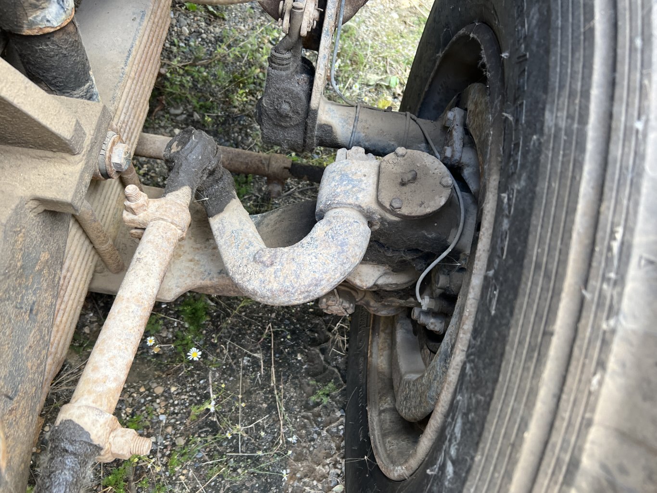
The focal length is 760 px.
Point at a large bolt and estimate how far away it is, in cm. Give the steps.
Location: (128, 444)
Edge pixels: (109, 441), (151, 446)
Apparent size = sqrt((151 - 109)^2 + (446 - 441)^2) = 42 px
Actual size: about 4.6 cm
Depth = focal length * actual size / apparent size = 760 * 4.6 / 42 = 83.2 cm
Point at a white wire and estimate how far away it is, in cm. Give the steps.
Location: (448, 248)
Edge pixels: (422, 308), (457, 184)
Apparent size = sqrt((457 - 422)^2 + (308 - 184)^2) = 129 px
Actual size: about 17.1 cm
Depth = focal length * actual size / apparent size = 760 * 17.1 / 129 = 100.7 cm
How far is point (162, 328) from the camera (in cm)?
139.7
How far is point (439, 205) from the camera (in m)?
0.988
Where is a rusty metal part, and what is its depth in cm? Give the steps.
Location: (126, 333)
Edge pixels: (96, 459), (171, 193)
Apparent size = sqrt((171 - 96)^2 + (459 - 193)^2) = 276 px
Actual size: about 32.0 cm
Depth = focal length * actual size / apparent size = 760 * 32.0 / 276 = 88.1 cm
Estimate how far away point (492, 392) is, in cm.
77.4
